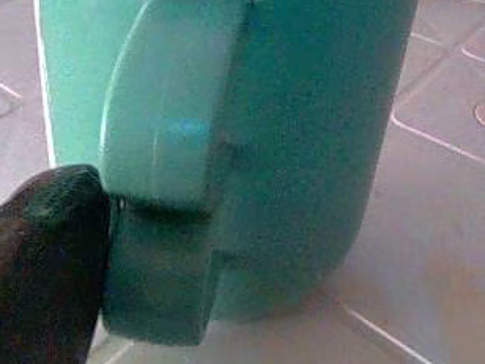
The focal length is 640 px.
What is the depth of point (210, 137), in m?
0.08
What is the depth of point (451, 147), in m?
0.25
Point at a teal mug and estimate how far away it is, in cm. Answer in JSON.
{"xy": [227, 10], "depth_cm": 9.6}
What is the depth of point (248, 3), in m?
0.10
